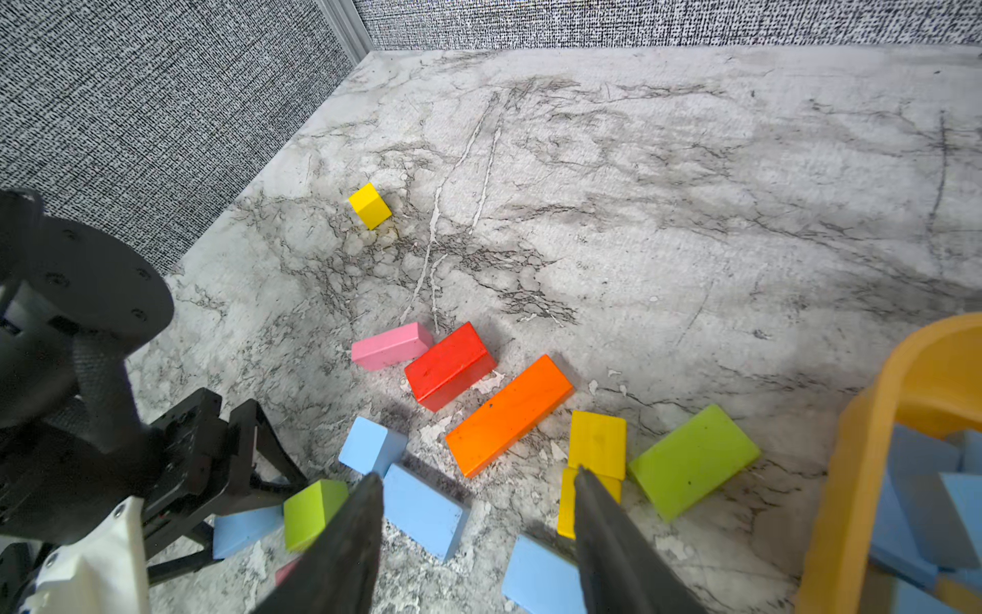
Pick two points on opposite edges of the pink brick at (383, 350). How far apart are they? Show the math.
Actual size ≈ 6.7 cm
Edge pixels: (353, 361), (431, 335)
Apparent size = √((431 − 353)² + (361 − 335)²) = 82 px
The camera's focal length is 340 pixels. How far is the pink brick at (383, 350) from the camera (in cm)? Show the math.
Depth = focal length × actual size ÷ apparent size = 340 × 6.7 ÷ 82 = 27.8 cm
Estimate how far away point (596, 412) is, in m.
0.231
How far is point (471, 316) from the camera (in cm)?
30.0
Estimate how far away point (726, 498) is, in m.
0.188
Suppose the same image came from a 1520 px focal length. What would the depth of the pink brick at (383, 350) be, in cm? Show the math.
Depth = focal length × actual size ÷ apparent size = 1520 × 6.7 ÷ 82 = 124.2 cm
